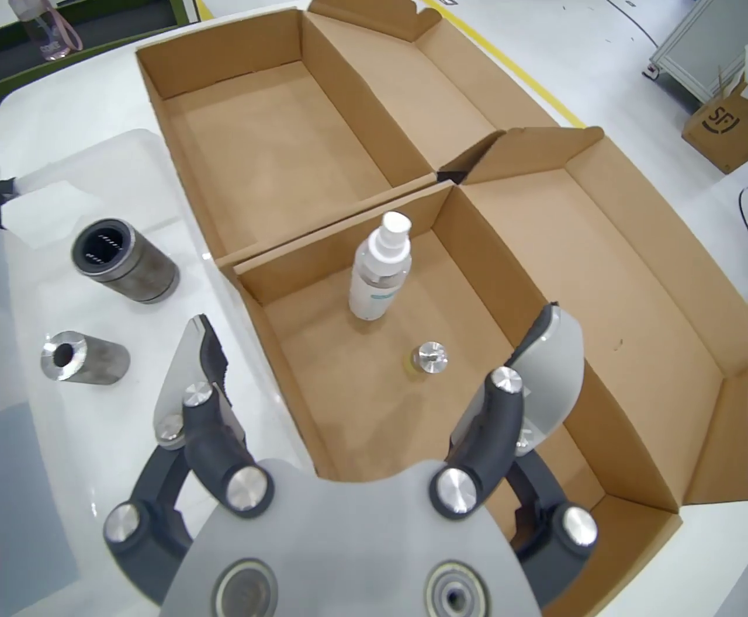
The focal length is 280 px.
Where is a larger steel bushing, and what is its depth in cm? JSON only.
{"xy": [124, 261], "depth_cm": 20.7}
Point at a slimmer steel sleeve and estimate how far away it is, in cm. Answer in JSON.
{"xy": [85, 358], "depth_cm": 19.8}
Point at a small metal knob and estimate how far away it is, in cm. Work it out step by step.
Position in the image: (429, 358)
Edges: (423, 343), (434, 373)
Size in the image = sqrt((434 - 423)^2 + (373 - 343)^2) = 32 px
True size: about 2.5 cm
Depth = focal length * true size / size in the image = 280 * 2.5 / 32 = 21.9 cm
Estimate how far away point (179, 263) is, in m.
0.282
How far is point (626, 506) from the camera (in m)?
0.208
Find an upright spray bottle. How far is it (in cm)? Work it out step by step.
Position in the image: (378, 269)
Edges: (355, 253), (405, 278)
Size in the image = sqrt((405 - 355)^2 + (278 - 253)^2) = 56 px
True size: about 3.8 cm
Depth = focal length * true size / size in the image = 280 * 3.8 / 56 = 19.0 cm
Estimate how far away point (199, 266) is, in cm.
28.2
